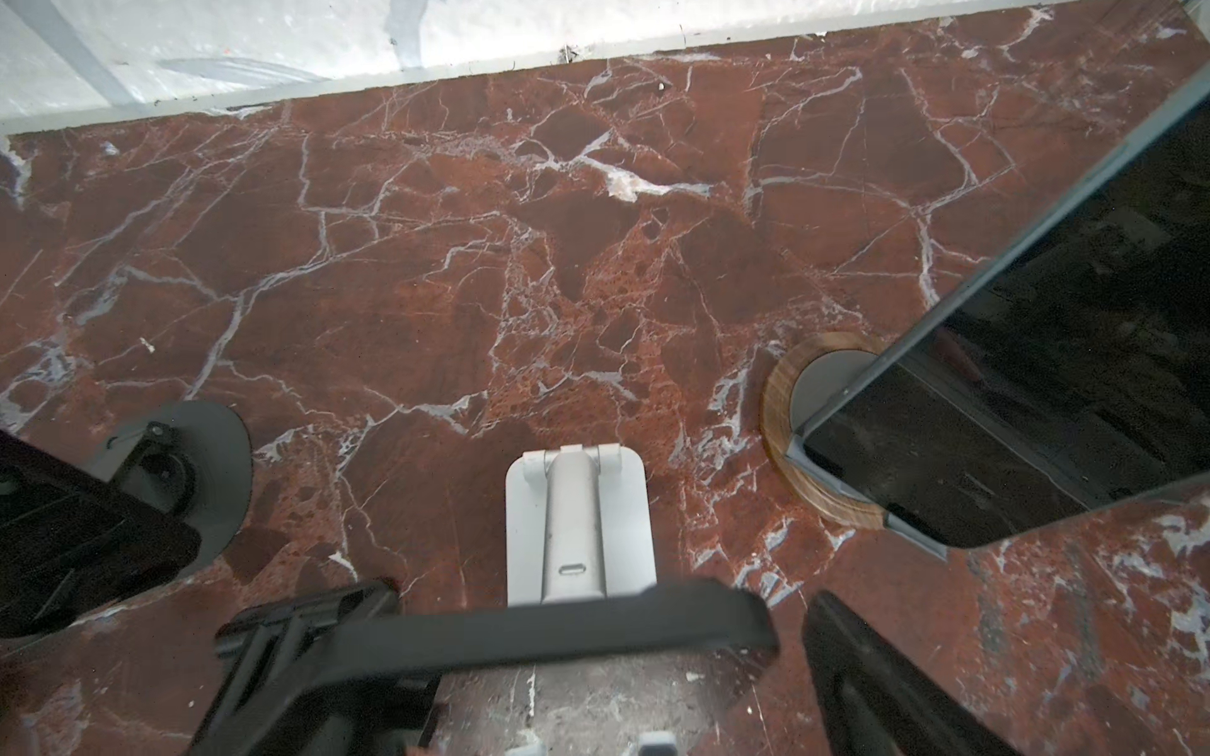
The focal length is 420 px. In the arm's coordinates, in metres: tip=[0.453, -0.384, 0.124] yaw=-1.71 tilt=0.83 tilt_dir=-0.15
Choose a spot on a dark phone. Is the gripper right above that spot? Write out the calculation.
Dark phone: at (524, 628)
Where the gripper would land: (599, 621)
Gap right in the picture ≈ -0.011 m
Gap up in the picture ≈ 0.005 m
Picture right, in the arm's axes = (cos(yaw), sin(yaw)) = (cos(-1.71), sin(-1.71)) = (-0.139, -0.990)
Picture up, in the arm's axes = (-sin(yaw), cos(yaw)) = (0.990, -0.139)
Move = gap right * picture right + gap up * picture up = -0.011 * (-0.139, -0.990) + 0.005 * (0.990, -0.139) = (0.006, 0.010) m
Goal = tip + move = (0.453, -0.384) + (0.006, 0.010) = (0.459, -0.374) m
Distance to move = sqrt(0.006^2 + 0.010^2) = 0.012 m
Lined up (within 0.02 m)? 0.012 < 0.02, so yes
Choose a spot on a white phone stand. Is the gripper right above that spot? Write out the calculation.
White phone stand: at (581, 524)
Where the gripper would land: (599, 621)
Gap right in the picture ≈ -0.005 m
Gap up in the picture ≈ 0.023 m
Picture right, in the arm's axes = (cos(yaw), sin(yaw)) = (cos(-1.71), sin(-1.71)) = (-0.139, -0.990)
Picture up, in the arm's axes = (-sin(yaw), cos(yaw)) = (0.990, -0.139)
Move = gap right * picture right + gap up * picture up = -0.005 * (-0.139, -0.990) + 0.023 * (0.990, -0.139) = (0.023, 0.002) m
Goal = tip + move = (0.453, -0.384) + (0.023, 0.002) = (0.476, -0.382) m
Distance to move = sqrt(0.023^2 + 0.002^2) = 0.023 m
Lined up (within 0.02 m)? 0.023 >= 0.02, so no
